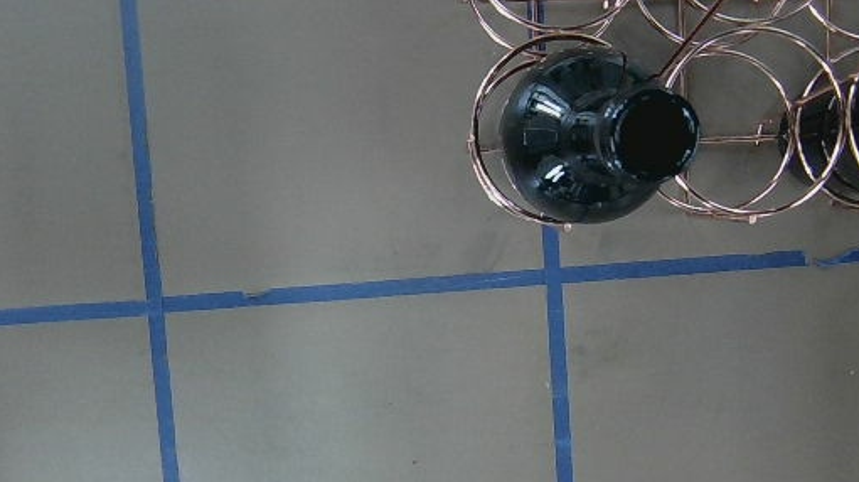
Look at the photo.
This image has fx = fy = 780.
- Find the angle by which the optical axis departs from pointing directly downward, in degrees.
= 3
